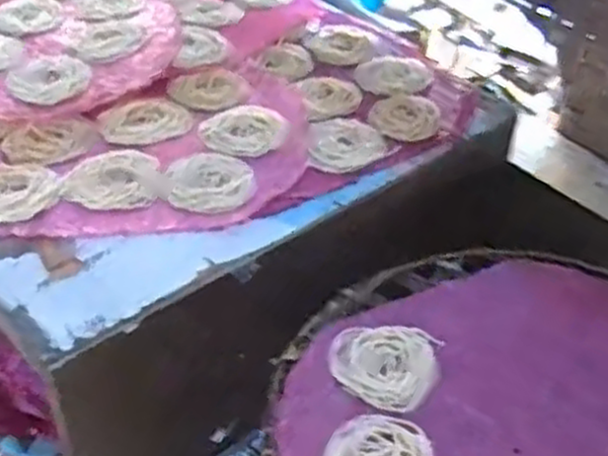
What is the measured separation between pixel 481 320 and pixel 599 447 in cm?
13.2

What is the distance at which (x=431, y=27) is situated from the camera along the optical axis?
123.7cm

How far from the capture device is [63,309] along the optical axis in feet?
1.861

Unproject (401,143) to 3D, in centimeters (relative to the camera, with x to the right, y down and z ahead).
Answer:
(9.3, -8.0, 74.5)

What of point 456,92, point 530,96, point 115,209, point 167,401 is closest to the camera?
point 115,209

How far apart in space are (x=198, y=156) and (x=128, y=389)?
22.2 centimetres

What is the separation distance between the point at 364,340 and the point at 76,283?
8.58 inches

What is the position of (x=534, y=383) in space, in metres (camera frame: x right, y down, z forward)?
(0.176, 0.118, 0.583)

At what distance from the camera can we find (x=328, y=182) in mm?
698

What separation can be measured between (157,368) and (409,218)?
0.910 ft

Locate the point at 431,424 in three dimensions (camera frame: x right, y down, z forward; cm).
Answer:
(9.0, 13.9, 54.2)

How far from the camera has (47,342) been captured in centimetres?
53.9

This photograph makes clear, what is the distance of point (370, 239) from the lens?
0.754m

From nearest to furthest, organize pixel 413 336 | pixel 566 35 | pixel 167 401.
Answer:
pixel 413 336, pixel 167 401, pixel 566 35

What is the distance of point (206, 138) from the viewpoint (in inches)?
28.32

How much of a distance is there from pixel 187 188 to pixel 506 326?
29.1 centimetres

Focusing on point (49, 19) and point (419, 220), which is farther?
point (49, 19)

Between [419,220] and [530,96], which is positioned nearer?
[419,220]

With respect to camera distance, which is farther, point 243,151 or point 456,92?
point 456,92

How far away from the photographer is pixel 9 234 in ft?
2.053

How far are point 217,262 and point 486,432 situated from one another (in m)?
0.242

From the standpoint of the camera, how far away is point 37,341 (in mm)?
549

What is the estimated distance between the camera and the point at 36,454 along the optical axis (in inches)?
29.56
